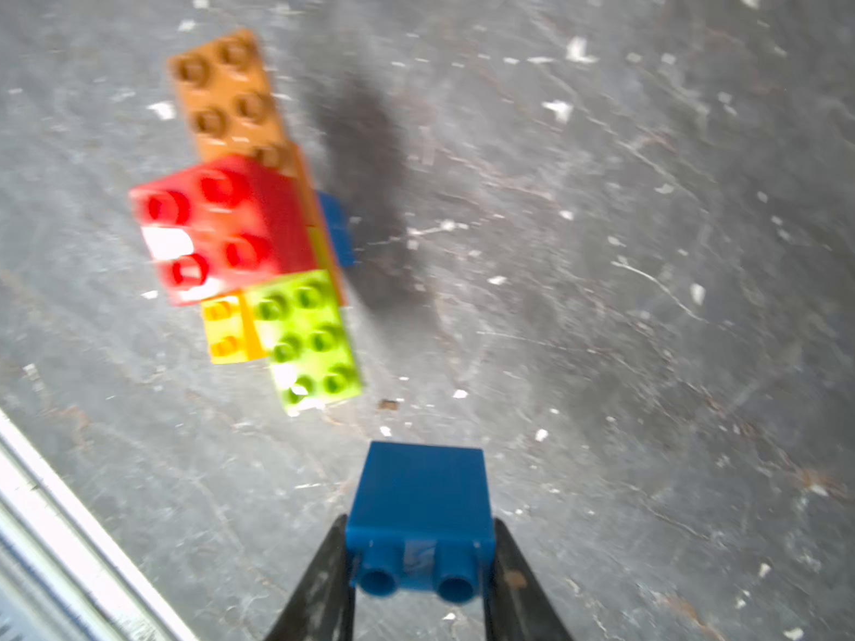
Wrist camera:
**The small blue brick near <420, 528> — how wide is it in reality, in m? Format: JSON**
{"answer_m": 0.032}

